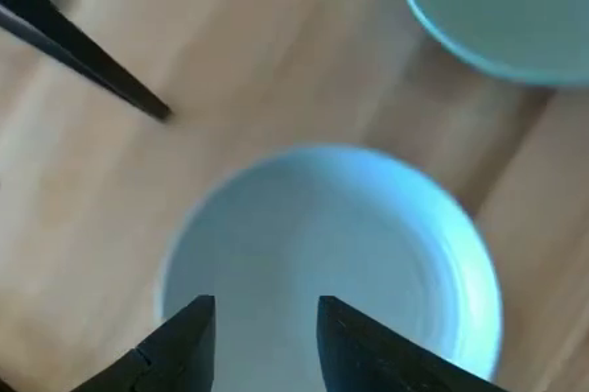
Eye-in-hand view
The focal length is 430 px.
Is the white plate located at (337, 276) located on the left relative to the gripper in this image? Answer yes or no.
No

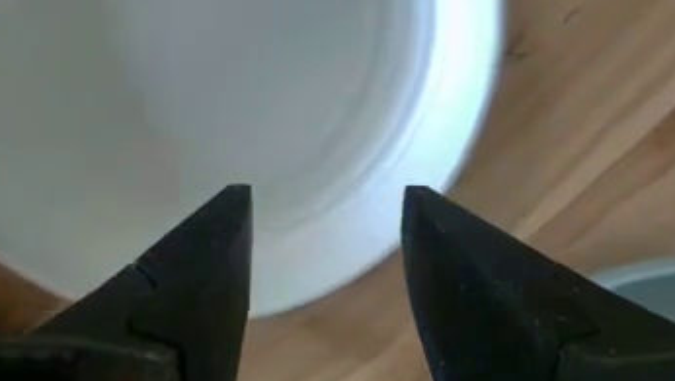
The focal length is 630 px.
Is the white plate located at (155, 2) located on the left relative to the gripper in this image? Answer yes or no.
Yes

